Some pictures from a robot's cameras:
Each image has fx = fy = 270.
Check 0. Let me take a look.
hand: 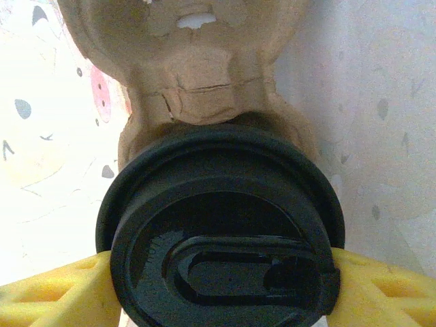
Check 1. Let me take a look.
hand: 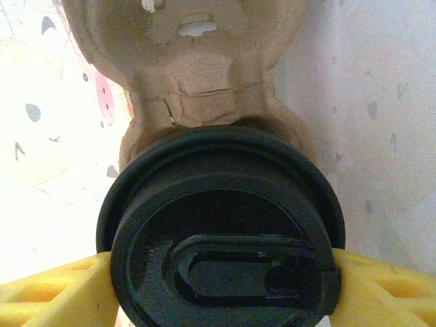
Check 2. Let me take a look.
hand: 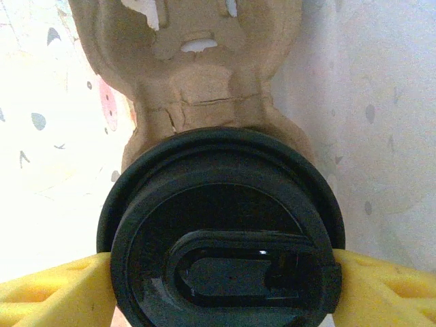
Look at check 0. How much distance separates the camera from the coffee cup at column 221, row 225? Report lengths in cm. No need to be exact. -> Approximately 8 centimeters
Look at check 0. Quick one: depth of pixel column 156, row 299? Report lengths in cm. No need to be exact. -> Approximately 8 centimeters
